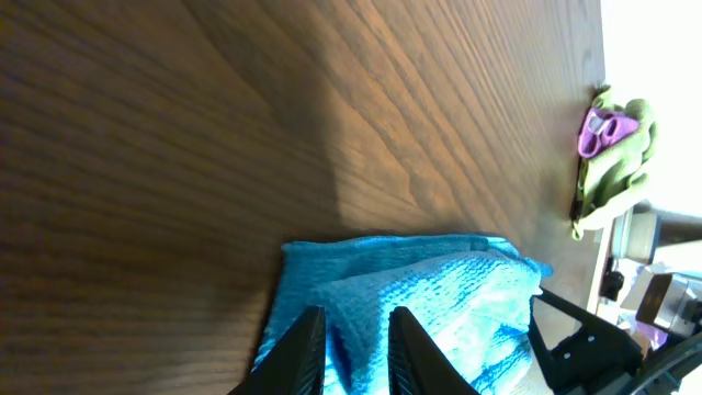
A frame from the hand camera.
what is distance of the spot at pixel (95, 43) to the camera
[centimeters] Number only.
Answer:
6.7
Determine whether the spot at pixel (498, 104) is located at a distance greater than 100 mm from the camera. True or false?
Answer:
True.
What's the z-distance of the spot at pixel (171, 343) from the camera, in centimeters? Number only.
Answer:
8.8
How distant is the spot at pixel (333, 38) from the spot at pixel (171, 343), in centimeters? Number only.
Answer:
9.8
